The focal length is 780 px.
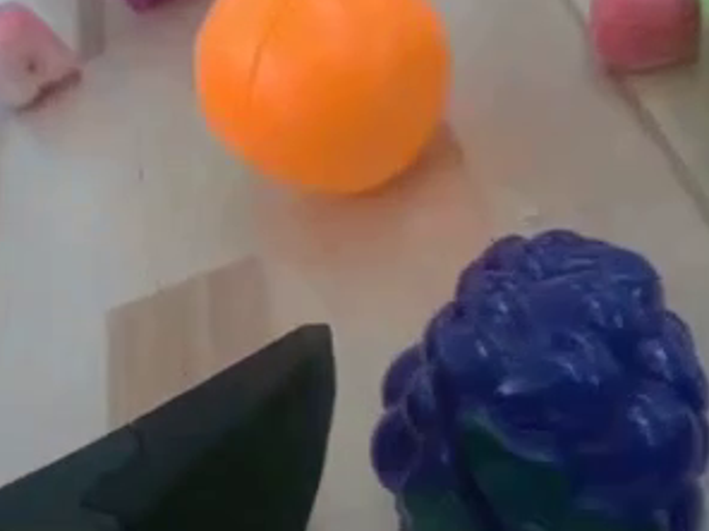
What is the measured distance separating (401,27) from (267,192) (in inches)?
2.29

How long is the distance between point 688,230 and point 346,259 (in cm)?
7.3

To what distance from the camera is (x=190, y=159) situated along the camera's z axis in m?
0.211

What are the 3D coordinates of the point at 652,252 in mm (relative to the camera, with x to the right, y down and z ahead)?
(60, -2, 149)

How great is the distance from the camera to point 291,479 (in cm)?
9.3

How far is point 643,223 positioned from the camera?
0.153 metres

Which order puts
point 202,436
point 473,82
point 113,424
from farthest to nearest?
point 473,82, point 113,424, point 202,436

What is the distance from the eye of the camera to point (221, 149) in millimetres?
210

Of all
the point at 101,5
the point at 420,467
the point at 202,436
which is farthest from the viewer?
the point at 101,5

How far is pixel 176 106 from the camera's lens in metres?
0.226

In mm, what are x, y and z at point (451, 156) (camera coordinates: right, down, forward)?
(23, -26, 181)

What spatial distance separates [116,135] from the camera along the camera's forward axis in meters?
0.227

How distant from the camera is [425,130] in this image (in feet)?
0.556

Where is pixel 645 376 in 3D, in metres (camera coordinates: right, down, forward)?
(0.037, 0.014, 0.095)

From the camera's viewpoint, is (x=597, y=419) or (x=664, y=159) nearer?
(x=597, y=419)

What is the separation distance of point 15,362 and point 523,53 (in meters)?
0.139

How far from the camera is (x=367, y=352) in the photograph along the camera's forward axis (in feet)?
0.522

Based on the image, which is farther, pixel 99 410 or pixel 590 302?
pixel 99 410

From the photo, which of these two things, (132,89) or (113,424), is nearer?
(113,424)

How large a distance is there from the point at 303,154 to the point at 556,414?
86 mm

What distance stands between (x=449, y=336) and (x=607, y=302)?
2.2 cm

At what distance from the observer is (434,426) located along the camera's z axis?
0.099m
